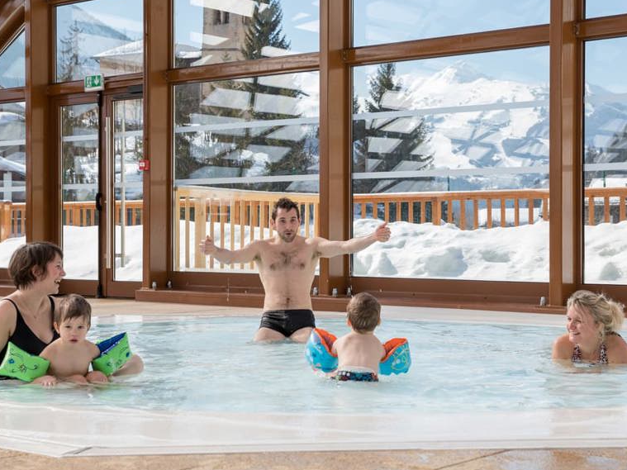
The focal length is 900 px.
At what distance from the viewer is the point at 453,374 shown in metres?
4.24

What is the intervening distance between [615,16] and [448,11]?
149 centimetres

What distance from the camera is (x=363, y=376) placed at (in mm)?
3848

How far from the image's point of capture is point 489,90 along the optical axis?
7.71m

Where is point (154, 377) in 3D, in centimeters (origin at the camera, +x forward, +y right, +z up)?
(409, -72, -65)

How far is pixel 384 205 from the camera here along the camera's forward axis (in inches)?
324

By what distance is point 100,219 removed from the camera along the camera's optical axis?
985 cm

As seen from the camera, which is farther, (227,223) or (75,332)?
(227,223)

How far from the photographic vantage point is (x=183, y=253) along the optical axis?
9452 mm

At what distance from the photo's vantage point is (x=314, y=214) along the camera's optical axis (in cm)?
856

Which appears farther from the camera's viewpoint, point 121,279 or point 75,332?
point 121,279

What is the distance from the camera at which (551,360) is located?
14.7 feet

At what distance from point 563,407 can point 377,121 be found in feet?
17.4

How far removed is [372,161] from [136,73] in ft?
9.59

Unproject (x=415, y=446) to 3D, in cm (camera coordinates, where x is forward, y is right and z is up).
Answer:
(231, 26, -54)

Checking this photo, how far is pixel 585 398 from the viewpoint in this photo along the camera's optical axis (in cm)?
347

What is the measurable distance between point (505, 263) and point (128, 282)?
4.12 m

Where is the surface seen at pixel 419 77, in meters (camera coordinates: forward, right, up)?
(8.07, 0.94, 1.40)

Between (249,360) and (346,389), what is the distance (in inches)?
45.5

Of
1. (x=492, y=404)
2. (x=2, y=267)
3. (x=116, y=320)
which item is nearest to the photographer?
(x=492, y=404)

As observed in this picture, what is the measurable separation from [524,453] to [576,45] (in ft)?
18.1

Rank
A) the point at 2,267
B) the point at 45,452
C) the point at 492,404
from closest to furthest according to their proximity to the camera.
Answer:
the point at 45,452, the point at 492,404, the point at 2,267

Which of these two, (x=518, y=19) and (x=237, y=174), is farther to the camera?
(x=237, y=174)
